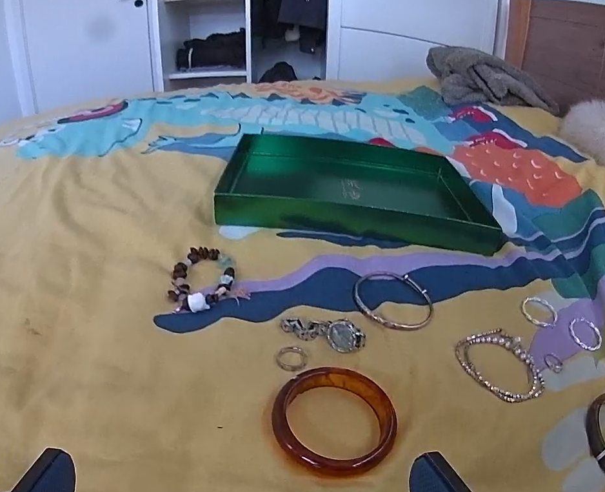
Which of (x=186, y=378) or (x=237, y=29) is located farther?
(x=237, y=29)

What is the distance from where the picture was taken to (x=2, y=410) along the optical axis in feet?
0.627

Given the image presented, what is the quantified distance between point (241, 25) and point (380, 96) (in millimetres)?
1220

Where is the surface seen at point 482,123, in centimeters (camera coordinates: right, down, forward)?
(39.1, -28.2, 77.7)

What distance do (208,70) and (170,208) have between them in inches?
58.94

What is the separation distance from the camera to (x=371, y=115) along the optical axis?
856 millimetres

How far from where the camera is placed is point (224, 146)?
599 millimetres

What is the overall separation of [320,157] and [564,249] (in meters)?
0.356

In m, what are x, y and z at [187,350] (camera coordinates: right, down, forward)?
(-0.079, 0.071, 0.259)

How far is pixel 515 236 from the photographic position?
430mm

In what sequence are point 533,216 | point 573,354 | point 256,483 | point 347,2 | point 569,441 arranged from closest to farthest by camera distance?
point 256,483 < point 569,441 < point 573,354 < point 533,216 < point 347,2

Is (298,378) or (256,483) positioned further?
(298,378)

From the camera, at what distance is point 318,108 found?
873mm

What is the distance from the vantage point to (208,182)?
18.99 inches

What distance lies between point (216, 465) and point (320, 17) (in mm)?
1701

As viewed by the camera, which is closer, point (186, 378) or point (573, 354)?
point (186, 378)

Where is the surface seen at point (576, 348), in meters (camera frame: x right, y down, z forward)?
(0.251, 0.073, 0.289)

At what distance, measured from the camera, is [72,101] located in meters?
2.096

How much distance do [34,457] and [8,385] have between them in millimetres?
65

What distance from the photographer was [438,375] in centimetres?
25.8

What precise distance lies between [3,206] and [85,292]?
28.2cm

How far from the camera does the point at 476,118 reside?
0.803 m

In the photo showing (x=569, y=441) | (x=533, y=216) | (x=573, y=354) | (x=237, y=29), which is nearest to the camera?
(x=569, y=441)
